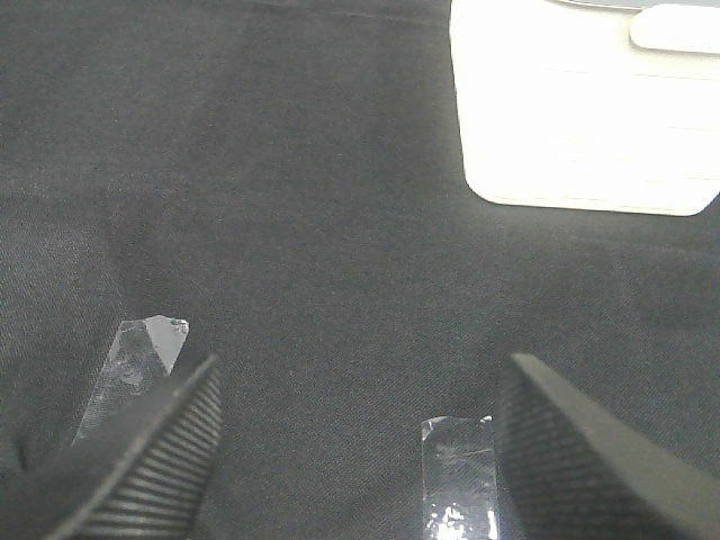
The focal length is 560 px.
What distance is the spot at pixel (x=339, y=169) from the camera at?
50.8 cm.
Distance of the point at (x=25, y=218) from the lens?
45.5 cm.
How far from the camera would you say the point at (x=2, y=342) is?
38.6 cm.
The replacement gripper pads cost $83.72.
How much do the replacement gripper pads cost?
They cost $83.72.
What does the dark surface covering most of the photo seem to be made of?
Woven fabric
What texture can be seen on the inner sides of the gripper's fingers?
Parallel ridges
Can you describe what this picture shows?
A dark cloth surface with two clear, shiny strips near the gripper's fingers and a pale, rounded-corner object at the top right.
